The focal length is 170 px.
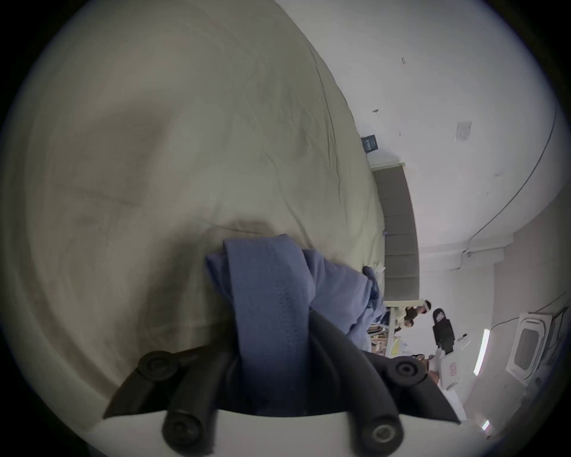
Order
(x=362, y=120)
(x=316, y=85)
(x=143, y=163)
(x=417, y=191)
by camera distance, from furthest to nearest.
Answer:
(x=417, y=191) > (x=362, y=120) > (x=316, y=85) > (x=143, y=163)

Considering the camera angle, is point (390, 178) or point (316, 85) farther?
point (390, 178)

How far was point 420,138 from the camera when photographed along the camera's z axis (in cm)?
95.6

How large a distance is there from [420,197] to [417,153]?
2.794 feet

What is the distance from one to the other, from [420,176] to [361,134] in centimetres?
92.9

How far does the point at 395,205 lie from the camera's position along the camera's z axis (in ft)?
3.74

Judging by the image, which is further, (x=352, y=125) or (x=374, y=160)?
(x=374, y=160)

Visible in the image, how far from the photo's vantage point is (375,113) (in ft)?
2.89

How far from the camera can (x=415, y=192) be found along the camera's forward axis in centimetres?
165.8

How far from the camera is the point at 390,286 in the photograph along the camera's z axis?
0.98 m

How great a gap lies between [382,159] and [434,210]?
1.05 metres

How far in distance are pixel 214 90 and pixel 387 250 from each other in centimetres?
129.2

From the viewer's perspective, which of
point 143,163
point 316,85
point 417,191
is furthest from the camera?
point 417,191

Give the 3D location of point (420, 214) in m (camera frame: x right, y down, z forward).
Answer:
(1.636, -0.175, 1.620)

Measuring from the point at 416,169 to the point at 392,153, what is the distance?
1.316ft

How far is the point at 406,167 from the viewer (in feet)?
4.32

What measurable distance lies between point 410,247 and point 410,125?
92.2 cm

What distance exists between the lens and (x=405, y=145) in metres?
1.07

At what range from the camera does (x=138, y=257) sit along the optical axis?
0.177ft

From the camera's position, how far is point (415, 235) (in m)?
0.99

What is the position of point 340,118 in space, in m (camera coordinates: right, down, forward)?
(0.181, -0.370, 0.466)

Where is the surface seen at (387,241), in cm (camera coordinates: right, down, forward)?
(74.5, 8.7, 109.9)

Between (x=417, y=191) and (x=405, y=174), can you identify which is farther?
(x=417, y=191)
